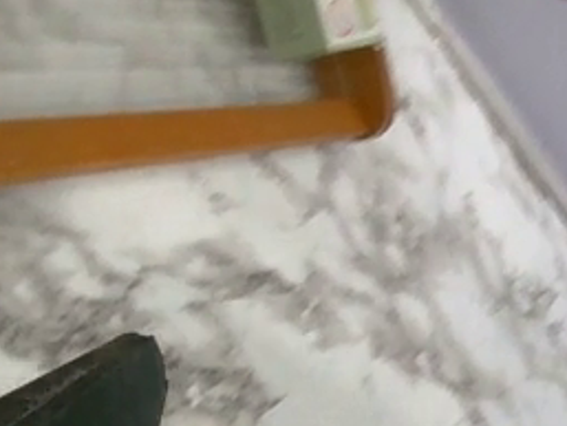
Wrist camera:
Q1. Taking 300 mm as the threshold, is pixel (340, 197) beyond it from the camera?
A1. Yep

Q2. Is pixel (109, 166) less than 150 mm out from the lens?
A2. Nope

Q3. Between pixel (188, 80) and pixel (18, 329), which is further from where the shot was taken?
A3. pixel (188, 80)

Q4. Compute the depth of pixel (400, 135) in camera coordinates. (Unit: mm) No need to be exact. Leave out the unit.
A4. 576

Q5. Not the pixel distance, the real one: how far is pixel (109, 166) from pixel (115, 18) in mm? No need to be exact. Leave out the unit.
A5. 69

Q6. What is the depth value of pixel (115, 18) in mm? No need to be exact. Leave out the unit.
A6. 409

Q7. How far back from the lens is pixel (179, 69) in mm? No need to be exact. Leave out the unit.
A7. 433

